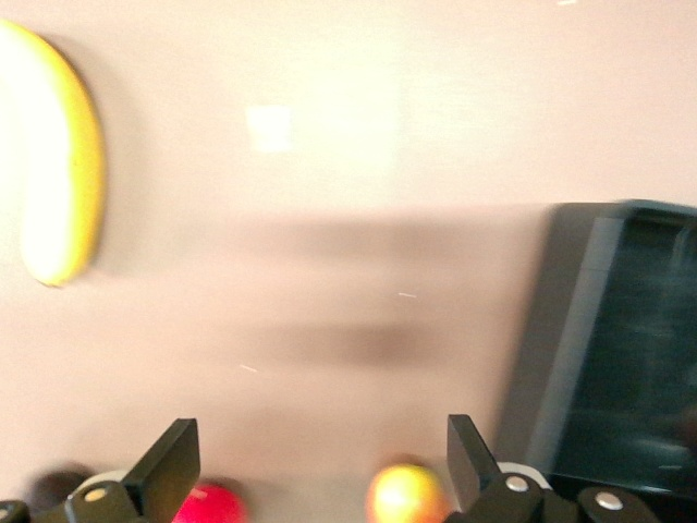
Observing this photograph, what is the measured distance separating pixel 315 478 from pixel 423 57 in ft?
1.153

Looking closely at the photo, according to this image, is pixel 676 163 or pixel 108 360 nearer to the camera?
pixel 676 163

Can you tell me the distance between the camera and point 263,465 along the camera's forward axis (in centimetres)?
37.2

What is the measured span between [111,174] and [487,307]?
0.309 meters

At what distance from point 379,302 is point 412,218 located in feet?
0.229

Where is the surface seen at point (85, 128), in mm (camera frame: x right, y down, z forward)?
(-194, -101, 305)

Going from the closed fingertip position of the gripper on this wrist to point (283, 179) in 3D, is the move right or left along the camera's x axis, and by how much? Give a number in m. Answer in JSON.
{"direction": "left", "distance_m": 0.041}

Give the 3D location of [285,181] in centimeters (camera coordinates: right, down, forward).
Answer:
(-4.9, -6.3, 31.6)

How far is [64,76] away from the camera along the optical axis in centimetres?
29.5

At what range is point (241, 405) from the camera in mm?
360

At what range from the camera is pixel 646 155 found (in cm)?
29.2

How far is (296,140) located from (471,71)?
0.131 m

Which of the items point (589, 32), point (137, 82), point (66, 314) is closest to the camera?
point (589, 32)

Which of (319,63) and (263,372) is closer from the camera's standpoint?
(319,63)

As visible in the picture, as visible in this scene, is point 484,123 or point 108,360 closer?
point 484,123

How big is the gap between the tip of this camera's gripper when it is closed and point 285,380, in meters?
0.196

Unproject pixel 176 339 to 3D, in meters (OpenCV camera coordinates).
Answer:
(-0.146, 0.061, 0.351)

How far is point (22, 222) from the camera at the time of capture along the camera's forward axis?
13.41 inches

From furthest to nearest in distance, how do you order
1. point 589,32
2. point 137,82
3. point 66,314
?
point 66,314
point 137,82
point 589,32

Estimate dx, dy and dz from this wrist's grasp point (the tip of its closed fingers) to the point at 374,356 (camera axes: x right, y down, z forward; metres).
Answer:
(0.028, 0.011, 0.177)

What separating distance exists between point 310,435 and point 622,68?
1.189ft

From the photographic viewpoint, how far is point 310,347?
344mm

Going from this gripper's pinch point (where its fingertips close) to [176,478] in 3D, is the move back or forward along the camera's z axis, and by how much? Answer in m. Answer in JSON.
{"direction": "back", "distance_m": 0.033}

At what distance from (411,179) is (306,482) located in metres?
0.276

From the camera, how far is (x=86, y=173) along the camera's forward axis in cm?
30.9

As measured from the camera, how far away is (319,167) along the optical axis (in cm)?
31.1

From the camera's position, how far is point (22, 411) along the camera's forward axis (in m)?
0.378
